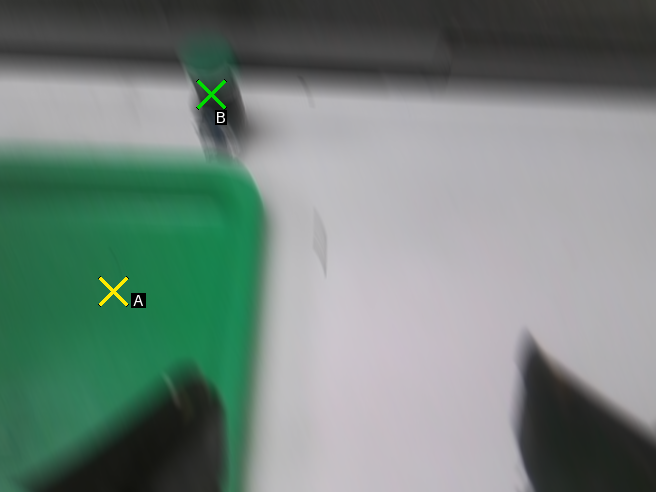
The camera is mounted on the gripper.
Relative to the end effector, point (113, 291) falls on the left.
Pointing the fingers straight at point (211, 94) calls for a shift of 10.7 cm to the left and 4.0 cm up.
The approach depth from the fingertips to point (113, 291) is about 22.9 cm.
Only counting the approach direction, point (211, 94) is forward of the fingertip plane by 30.6 cm.
